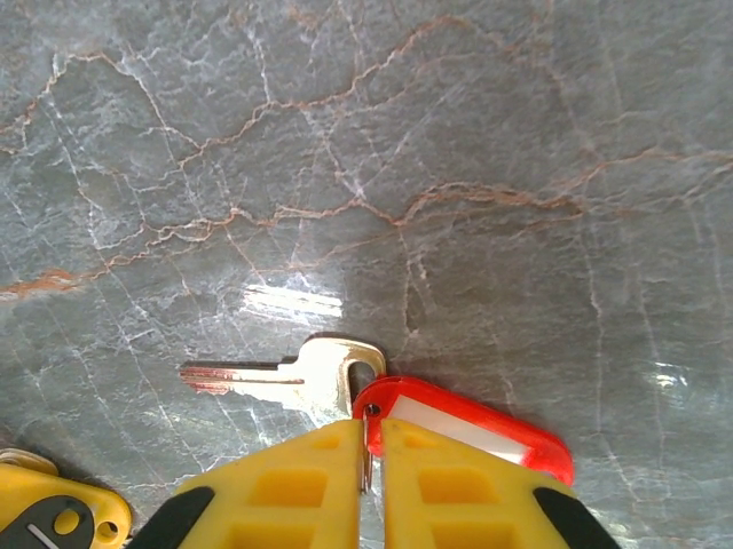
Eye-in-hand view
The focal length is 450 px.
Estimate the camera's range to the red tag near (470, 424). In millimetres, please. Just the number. 93
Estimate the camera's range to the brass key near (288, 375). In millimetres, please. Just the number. 102
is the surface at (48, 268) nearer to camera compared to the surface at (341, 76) no
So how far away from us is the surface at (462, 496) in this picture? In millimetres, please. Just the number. 72
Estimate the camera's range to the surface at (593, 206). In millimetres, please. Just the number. 73
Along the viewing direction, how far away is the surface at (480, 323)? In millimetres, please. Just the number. 86
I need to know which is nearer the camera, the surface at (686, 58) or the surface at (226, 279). surface at (686, 58)
